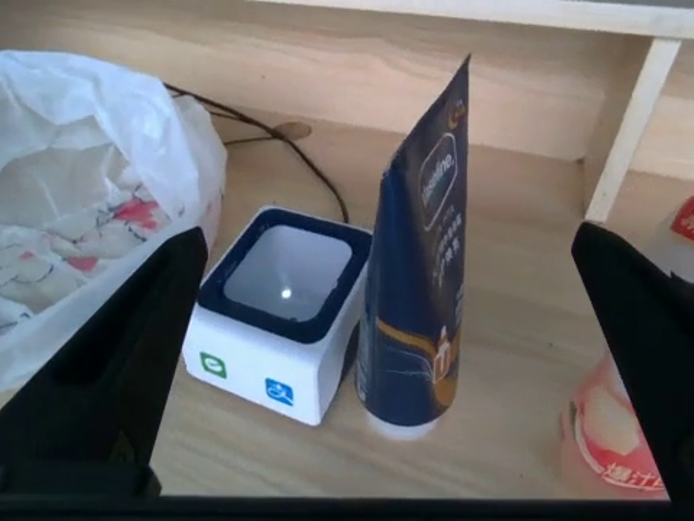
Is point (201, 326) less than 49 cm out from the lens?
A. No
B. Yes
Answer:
B. Yes
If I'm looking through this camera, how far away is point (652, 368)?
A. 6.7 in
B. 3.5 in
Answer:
B. 3.5 in
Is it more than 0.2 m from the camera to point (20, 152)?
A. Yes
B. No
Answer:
A. Yes
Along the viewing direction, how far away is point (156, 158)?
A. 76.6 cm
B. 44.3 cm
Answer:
B. 44.3 cm
